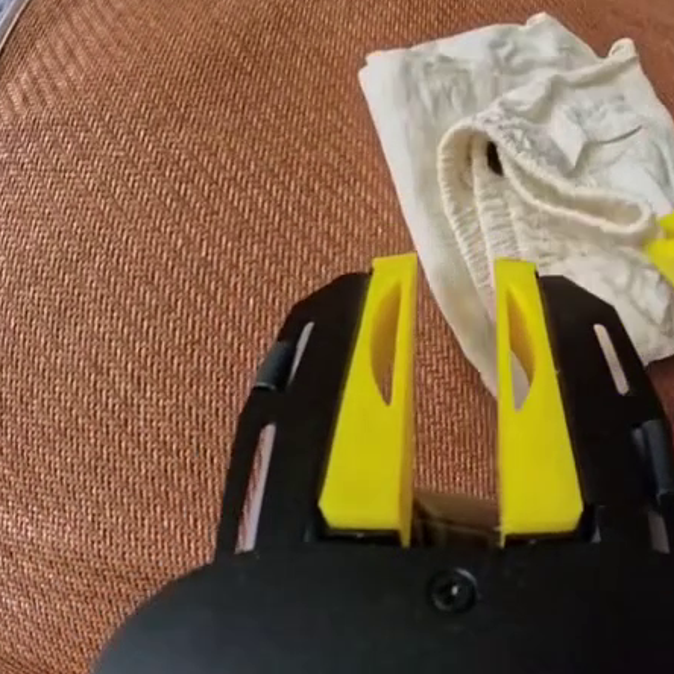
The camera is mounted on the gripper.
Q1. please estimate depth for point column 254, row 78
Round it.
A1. 29 cm.

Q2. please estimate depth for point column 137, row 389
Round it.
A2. 26 cm.

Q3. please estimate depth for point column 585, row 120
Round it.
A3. 31 cm.

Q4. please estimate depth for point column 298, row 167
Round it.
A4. 29 cm.

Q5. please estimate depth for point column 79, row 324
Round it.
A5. 26 cm.

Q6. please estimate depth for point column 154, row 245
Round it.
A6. 27 cm.

